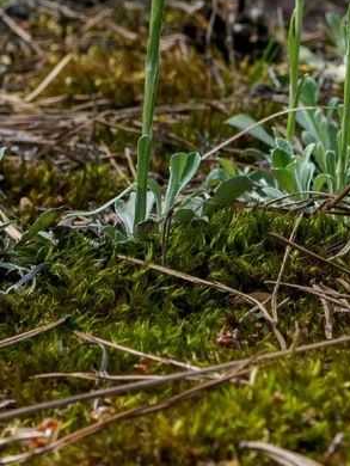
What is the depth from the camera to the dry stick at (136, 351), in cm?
121.7
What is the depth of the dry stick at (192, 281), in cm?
123.8
